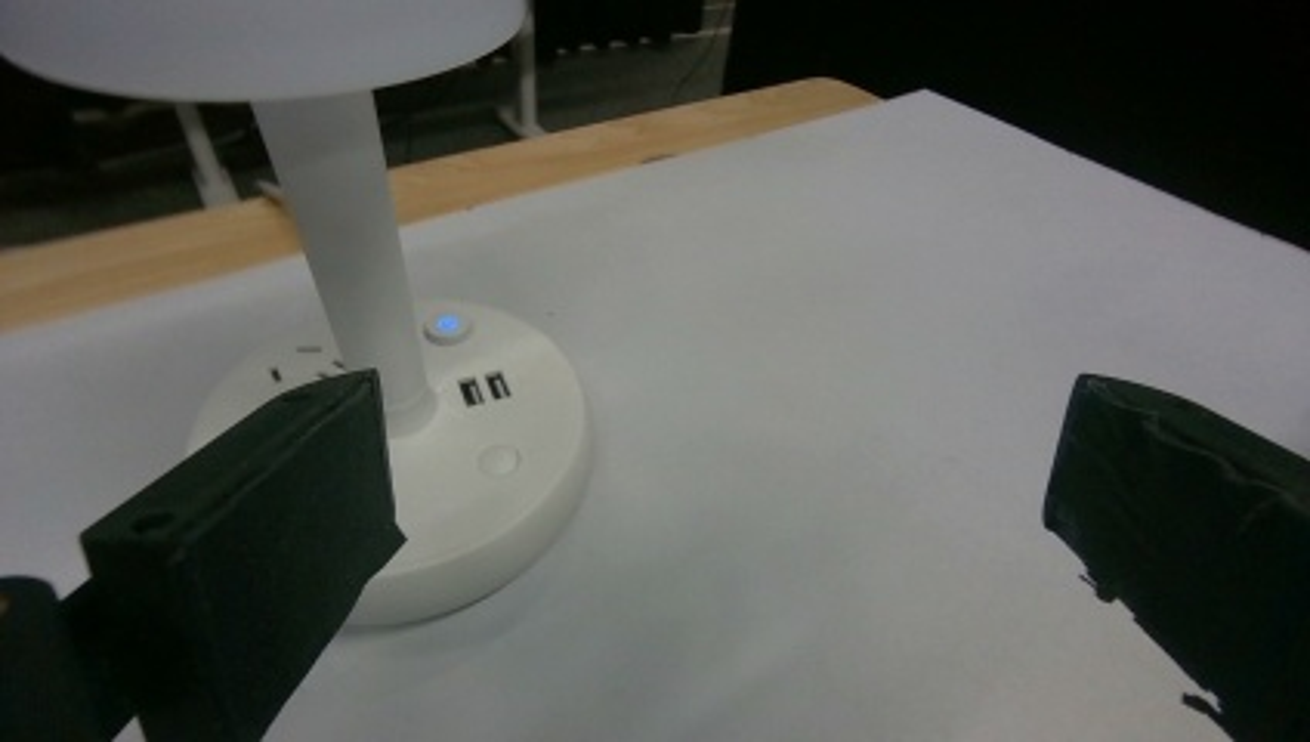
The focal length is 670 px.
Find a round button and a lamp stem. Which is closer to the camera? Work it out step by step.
Round button: at (498, 459), depth ≈ 19.6 cm
Lamp stem: at (319, 131), depth ≈ 13.6 cm
Depths: 13.6 < 19.6
Answer: lamp stem
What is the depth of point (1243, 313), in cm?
33.5
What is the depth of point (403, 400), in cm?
19.2
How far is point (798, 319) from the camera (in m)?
0.302
